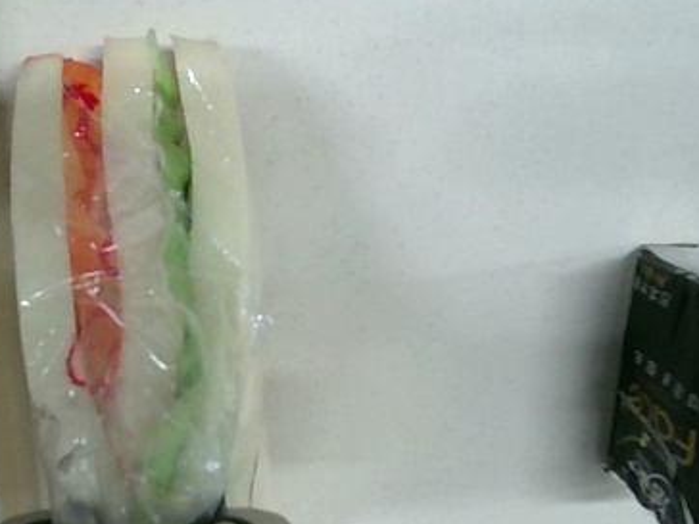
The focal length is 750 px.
**Where in the image do you see the wrapped sandwich, and how far from the camera (in meters)?**
(137, 357), 0.13 m

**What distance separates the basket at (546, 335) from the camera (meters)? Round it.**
basket not visible

**Looking at this photo, what's the depth of point (262, 382) (meters)? Round it.**
0.22

